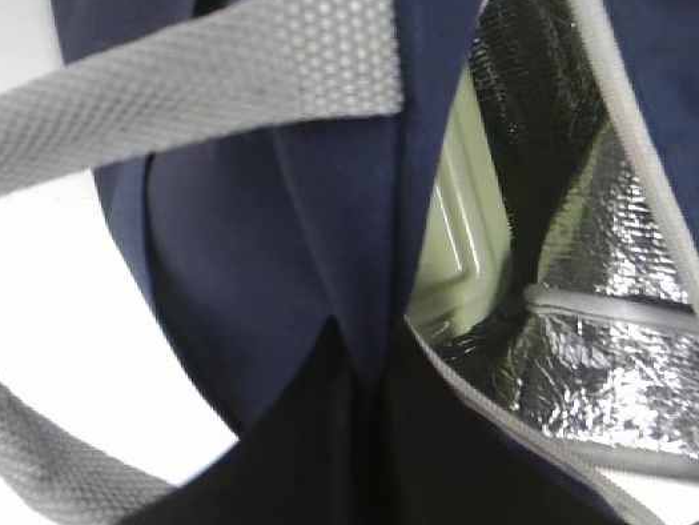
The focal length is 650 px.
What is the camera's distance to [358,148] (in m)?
0.089

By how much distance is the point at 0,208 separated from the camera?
267 millimetres

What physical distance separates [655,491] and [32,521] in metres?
0.328

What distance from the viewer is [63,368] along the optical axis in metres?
0.285

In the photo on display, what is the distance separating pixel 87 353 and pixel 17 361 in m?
0.027

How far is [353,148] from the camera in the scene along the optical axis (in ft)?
0.291

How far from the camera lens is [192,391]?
300 mm

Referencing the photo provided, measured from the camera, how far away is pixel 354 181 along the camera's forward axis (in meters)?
0.090

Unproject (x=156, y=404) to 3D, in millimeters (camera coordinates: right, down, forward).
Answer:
(-86, 63, 298)

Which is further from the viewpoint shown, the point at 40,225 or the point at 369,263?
the point at 40,225

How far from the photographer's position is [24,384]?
0.926ft

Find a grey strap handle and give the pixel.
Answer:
(132, 105)

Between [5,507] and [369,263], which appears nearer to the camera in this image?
[369,263]

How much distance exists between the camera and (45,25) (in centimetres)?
25.7

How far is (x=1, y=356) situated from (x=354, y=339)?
234 mm

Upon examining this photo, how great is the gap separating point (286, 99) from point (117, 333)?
0.747 feet

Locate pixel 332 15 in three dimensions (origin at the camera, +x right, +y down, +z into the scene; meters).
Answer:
(-0.002, -0.032, 0.082)
